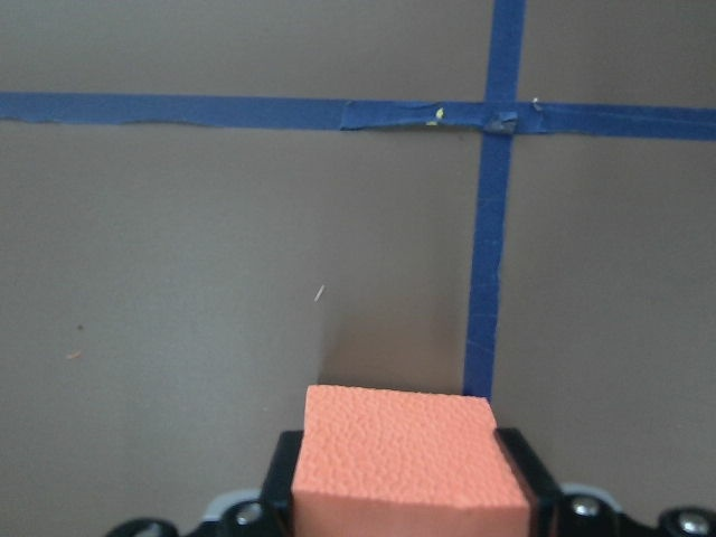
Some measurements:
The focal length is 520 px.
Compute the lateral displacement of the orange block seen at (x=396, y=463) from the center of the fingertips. That's 0.2 cm to the left.
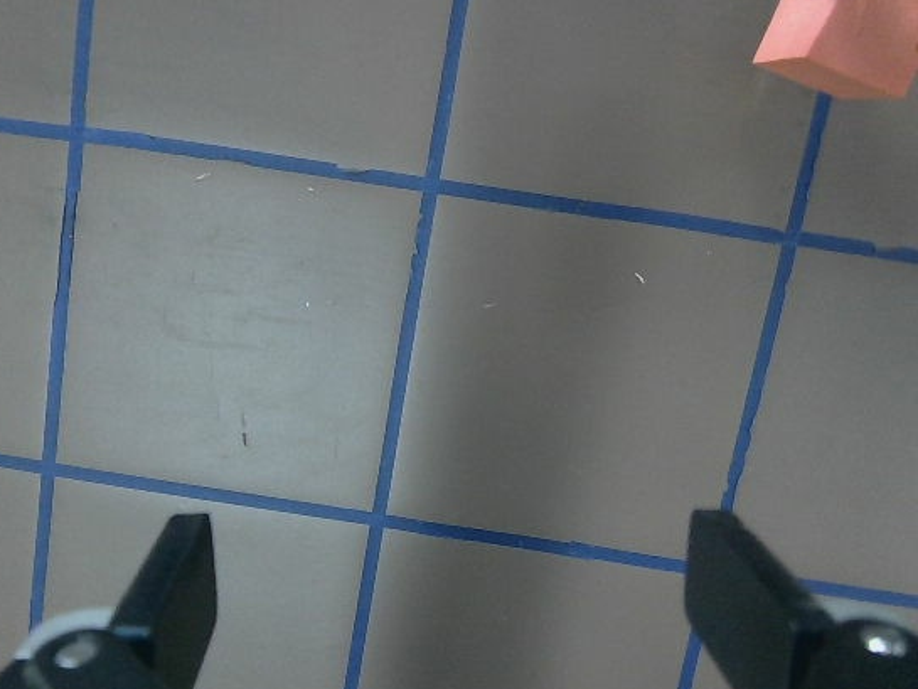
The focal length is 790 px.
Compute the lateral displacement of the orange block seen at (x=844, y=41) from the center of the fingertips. That's 22.3 cm to the right.
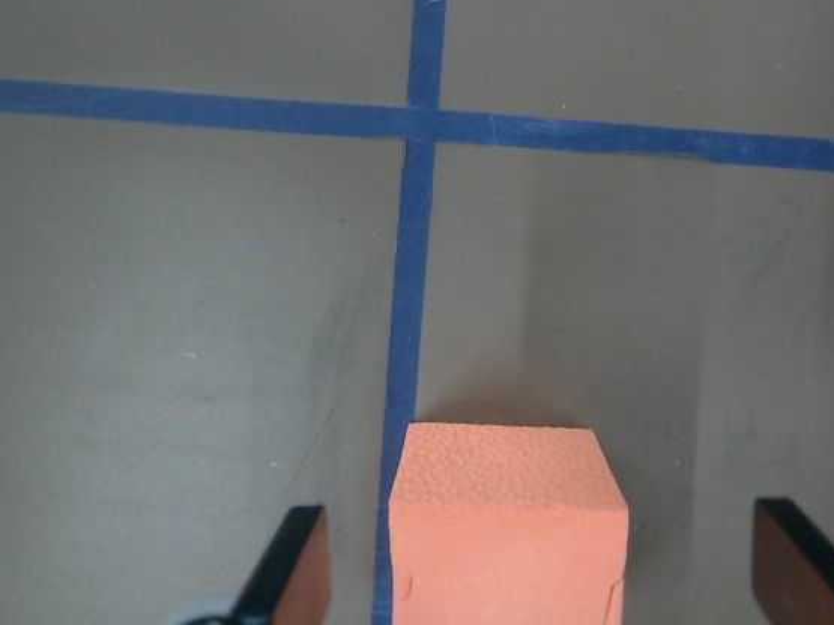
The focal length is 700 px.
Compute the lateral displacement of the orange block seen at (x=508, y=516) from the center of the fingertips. That's 0.6 cm to the left.
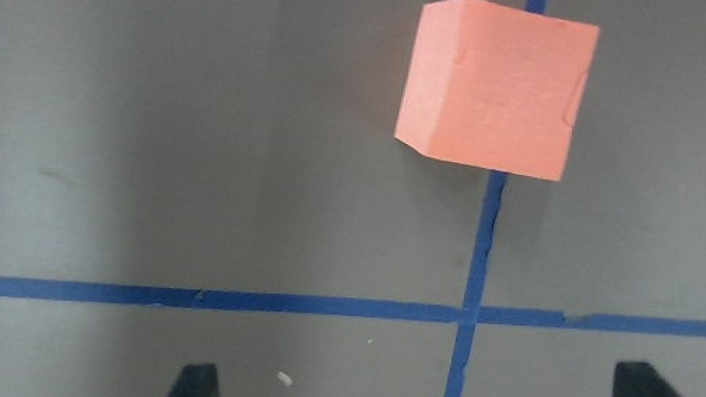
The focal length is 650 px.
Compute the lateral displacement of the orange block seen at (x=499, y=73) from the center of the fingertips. That's 3.8 cm to the right.
